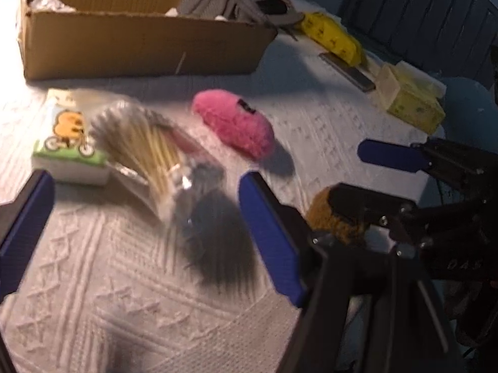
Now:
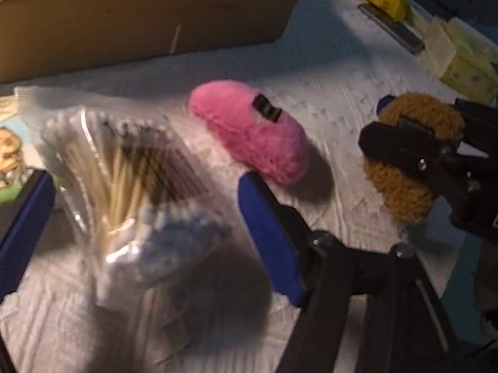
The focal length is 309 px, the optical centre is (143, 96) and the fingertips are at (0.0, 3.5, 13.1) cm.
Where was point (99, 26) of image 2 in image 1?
[133, 45]
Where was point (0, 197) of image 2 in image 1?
[61, 152]
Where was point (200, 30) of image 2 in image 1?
[198, 58]
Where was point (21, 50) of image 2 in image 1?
[75, 54]
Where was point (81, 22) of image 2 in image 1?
[122, 40]
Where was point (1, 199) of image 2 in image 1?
[61, 154]
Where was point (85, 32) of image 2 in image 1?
[123, 48]
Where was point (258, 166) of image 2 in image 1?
[241, 143]
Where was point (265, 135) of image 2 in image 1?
[246, 121]
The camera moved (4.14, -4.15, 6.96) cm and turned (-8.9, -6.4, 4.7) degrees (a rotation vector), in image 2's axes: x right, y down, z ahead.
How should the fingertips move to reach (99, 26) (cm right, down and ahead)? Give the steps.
In image 1: (133, 45)
Lens distortion: small
Without the rotation = (133, 45) rotated by (8.9, 6.4, -4.7) degrees = (162, -7)
Shift in x = 162 - 99 = 63 px
Pixels from centre = 162 - 143 = 19 px
Depth = (focal length × move right - pixels from centre × move ahead) / shift = (309 × 4.14 - 19 × 6.96) / 63 = (1279.26 - 132.24) / 63 = 1147.02 / 63 = 18.2 cm
Right of the camera ≈ -2.6 cm
Down from the camera ≈ -4.3 cm
Offset = (right, down, depth) - fingertips = (-2.6, -4.3, 18.2) - (0.0, 3.5, 13.1) = (-2.6, -7.8, 5.1) cm
Between the fingers? no
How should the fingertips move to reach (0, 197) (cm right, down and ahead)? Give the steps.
In image 1: (61, 152)
Lens distortion: too large to triangulate
Estimated depth ≈ 11.3 cm
Right of the camera ≈ -5.9 cm
Down from the camera ≈ 4.2 cm
Offset = (right, down, depth) - fingertips = (-5.9, 4.2, 11.3) - (0.0, 3.5, 13.1) = (-5.9, 0.7, -1.8) cm
Between the fingers? no
